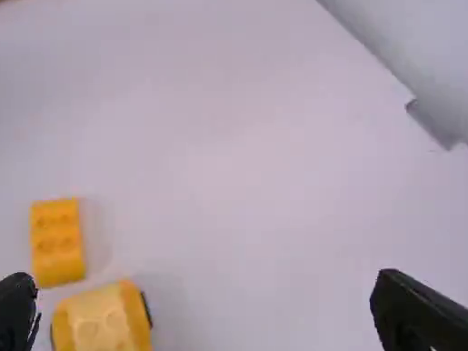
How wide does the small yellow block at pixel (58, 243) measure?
3.4 cm
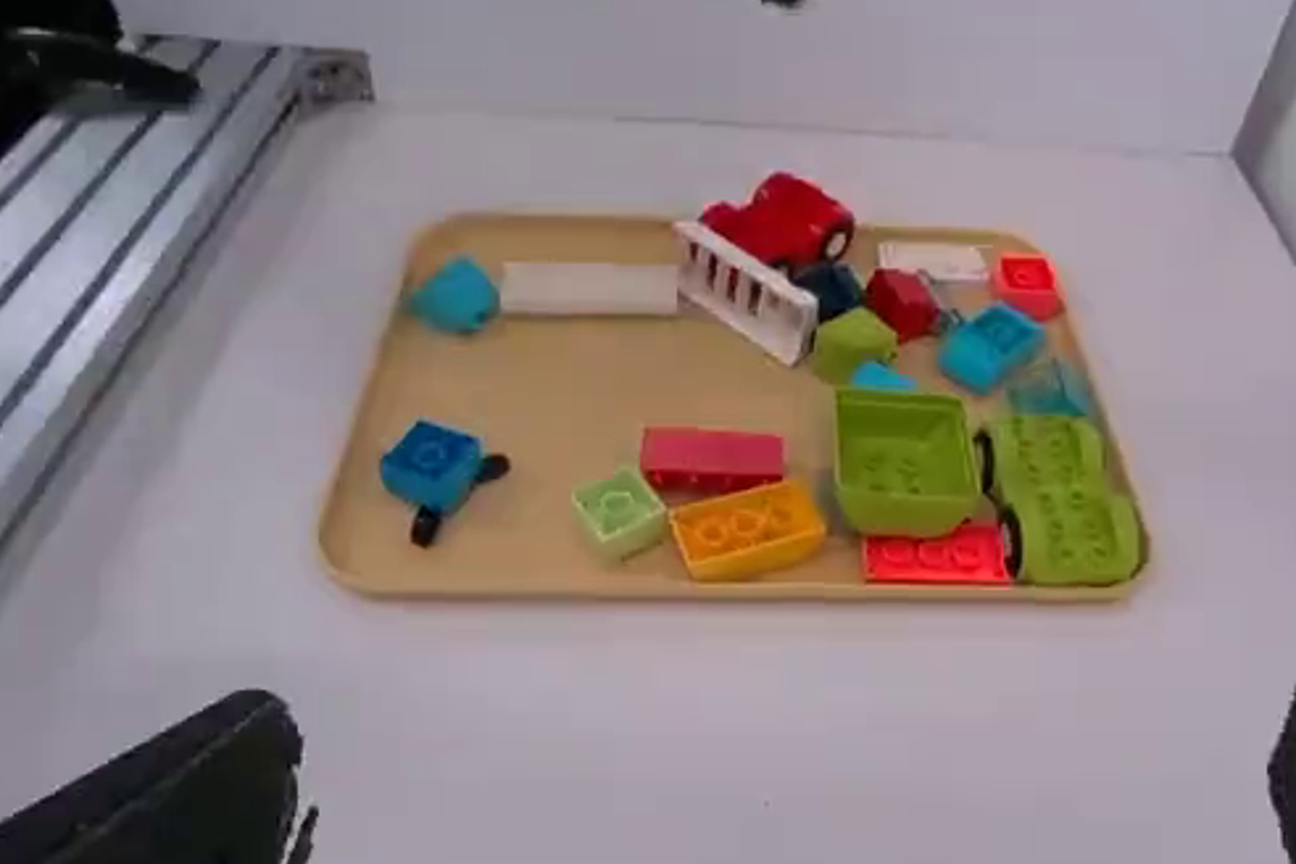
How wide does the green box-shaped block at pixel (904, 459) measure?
6.3 cm
